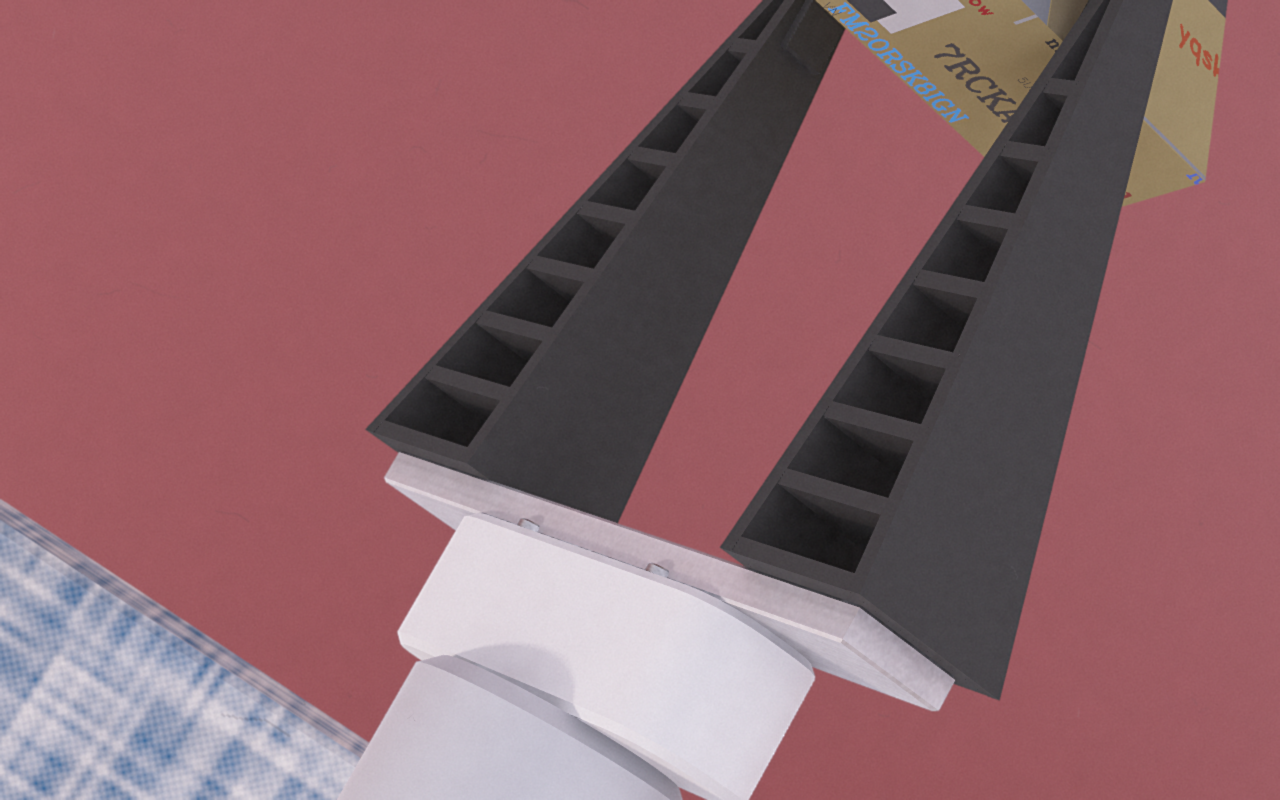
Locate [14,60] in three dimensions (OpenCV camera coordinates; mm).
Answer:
(-263, -143, 1350)

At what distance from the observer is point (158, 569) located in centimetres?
135.3

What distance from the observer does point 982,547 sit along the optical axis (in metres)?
0.458

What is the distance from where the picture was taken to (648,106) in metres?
1.350

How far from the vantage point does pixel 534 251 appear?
0.543m

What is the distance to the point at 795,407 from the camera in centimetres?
135.2

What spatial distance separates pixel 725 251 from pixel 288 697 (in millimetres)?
201

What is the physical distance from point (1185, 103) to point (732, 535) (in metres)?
0.112

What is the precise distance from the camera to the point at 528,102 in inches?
53.15

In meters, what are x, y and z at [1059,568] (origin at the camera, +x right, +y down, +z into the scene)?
(0.176, 0.071, 1.353)

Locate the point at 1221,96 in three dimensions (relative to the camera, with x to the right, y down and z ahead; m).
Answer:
(0.244, -0.127, 1.350)

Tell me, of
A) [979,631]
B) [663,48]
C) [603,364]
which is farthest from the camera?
[663,48]

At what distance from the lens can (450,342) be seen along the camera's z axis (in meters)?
0.542

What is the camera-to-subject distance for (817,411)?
1.542ft

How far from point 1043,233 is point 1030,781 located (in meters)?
0.909

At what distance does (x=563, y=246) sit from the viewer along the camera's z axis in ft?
1.784

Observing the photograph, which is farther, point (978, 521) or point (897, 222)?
point (897, 222)

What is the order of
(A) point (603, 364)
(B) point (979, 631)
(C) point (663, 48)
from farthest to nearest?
(C) point (663, 48) > (A) point (603, 364) > (B) point (979, 631)

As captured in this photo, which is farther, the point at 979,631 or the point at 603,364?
the point at 603,364

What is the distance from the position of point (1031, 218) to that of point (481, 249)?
89.2 cm

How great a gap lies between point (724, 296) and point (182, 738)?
694 millimetres

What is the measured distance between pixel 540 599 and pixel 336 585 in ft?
2.858
